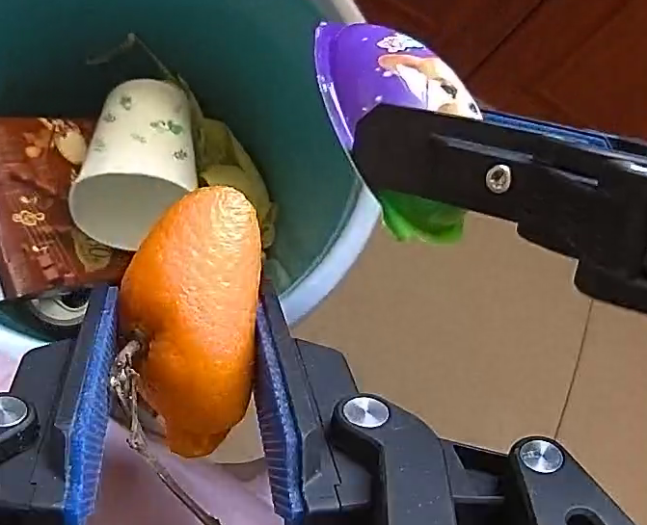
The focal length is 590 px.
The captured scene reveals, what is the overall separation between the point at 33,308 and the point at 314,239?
173 millimetres

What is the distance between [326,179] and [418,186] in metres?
0.175

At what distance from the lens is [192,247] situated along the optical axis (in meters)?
0.112

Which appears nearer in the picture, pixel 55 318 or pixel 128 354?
pixel 128 354

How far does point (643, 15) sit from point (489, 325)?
422 mm

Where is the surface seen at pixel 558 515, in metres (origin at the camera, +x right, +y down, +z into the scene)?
(0.032, 0.033, 0.068)

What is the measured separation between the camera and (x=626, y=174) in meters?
0.074

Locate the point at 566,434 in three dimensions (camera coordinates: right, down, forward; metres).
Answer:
(0.356, 0.253, 0.777)

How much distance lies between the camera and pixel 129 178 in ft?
0.928

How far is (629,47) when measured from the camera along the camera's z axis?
555 millimetres

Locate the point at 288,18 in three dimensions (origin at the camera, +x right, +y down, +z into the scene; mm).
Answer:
(-15, -123, 284)

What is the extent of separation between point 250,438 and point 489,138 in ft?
1.890

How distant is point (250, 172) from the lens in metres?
0.368

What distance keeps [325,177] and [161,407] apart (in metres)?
0.209

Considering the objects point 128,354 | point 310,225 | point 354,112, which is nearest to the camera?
point 128,354

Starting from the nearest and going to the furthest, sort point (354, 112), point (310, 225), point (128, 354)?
point (128, 354)
point (354, 112)
point (310, 225)

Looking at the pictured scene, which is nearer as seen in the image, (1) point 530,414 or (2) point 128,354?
(2) point 128,354

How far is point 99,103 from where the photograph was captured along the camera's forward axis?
375 mm

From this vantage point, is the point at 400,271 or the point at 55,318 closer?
the point at 55,318

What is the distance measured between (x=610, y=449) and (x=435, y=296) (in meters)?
0.401

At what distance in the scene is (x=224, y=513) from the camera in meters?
0.149

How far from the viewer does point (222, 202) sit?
12.1 centimetres

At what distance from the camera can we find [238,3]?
296 millimetres
